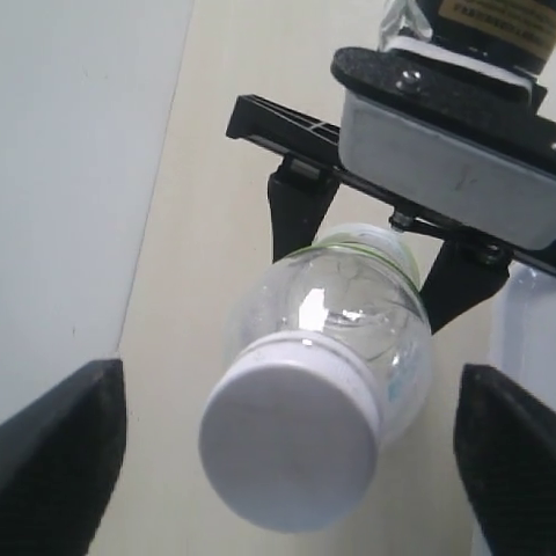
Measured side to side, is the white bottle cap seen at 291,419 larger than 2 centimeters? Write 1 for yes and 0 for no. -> 1
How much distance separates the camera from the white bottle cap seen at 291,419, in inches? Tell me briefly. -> The white bottle cap seen at 291,419 is at a depth of 4.2 inches.
